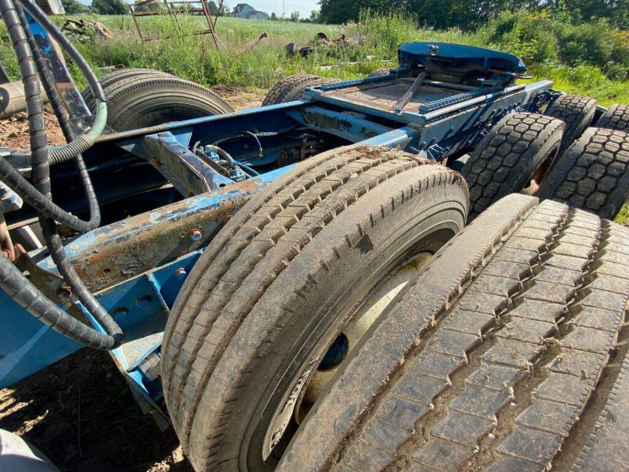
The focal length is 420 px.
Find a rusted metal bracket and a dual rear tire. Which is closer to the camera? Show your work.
Rusted metal bracket: pixel (182, 166), depth: about 171.0 cm
Dual rear tire: pixel (154, 99), depth: about 252.6 cm
Comparison: 171.0 < 252.6
Answer: rusted metal bracket
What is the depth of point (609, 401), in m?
0.902
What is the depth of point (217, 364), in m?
1.130
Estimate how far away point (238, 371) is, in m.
1.091
